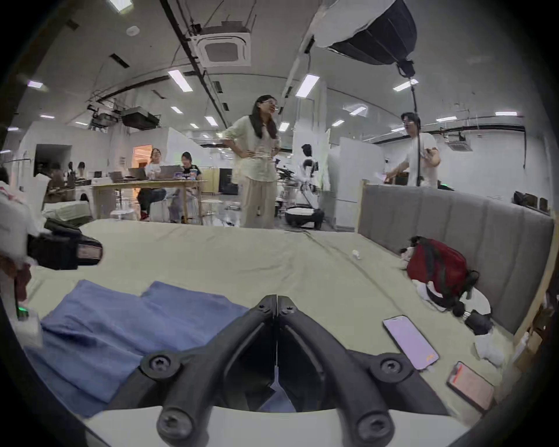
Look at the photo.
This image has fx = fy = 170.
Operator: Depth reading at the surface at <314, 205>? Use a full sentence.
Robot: Seen from the camera, the surface at <314, 205> lies at a depth of 3.00 m.
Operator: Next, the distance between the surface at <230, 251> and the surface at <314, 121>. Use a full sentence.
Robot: Measured point to point, the surface at <230, 251> and the surface at <314, 121> are 6.08 m apart.
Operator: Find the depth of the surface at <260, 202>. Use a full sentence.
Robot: The z-distance from the camera to the surface at <260, 202> is 1.51 m.
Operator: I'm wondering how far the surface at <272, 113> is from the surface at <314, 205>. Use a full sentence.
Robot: The distance of the surface at <314, 205> from the surface at <272, 113> is about 1.93 m.
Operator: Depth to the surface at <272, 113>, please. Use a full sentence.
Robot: The camera is separated from the surface at <272, 113> by 1.35 m.
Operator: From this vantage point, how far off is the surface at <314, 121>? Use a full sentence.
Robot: The camera sees the surface at <314, 121> at a depth of 5.16 m.
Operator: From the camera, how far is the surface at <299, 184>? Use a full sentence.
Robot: The surface at <299, 184> appears at a camera distance of 2.95 m.
